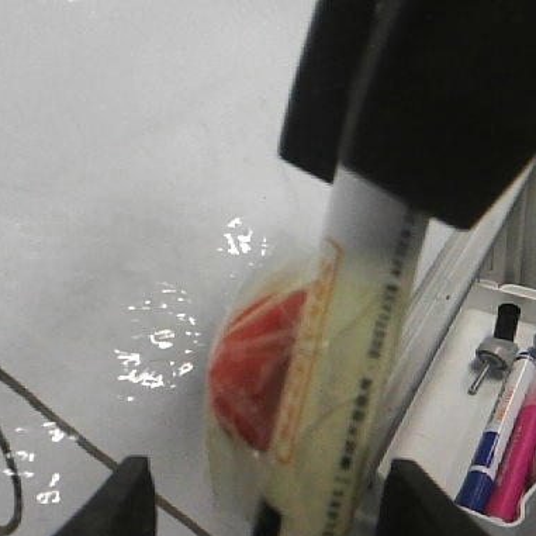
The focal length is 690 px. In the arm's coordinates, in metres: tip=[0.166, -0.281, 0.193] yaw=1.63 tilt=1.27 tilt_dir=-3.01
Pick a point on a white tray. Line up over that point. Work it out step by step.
White tray: at (445, 407)
Where the gripper would land: (264, 506)
Gap right in the image ≈ 0.080 m
Gap up in the image ≈ 0.260 m
Image right, in the arm's axes = (cos(yaw), sin(yaw)) = (cos(1.63), sin(1.63)) = (-0.059, 0.998)
Image up, in the arm's axes = (-sin(yaw), cos(yaw)) = (-0.998, -0.059)
Move = gap right × image right + gap up × image up = 0.080 × (-0.059, 0.998) + 0.260 × (-0.998, -0.059) = (-0.264, 0.065) m
Goal = tip + move = (0.166, -0.281) + (-0.264, 0.065) = (-0.098, -0.216) m
Length of the move = √((-0.264)² + 0.065²) = 0.272 m
Lined up to begin with (within 0.02 m)? 0.272 ≥ 0.02, so no
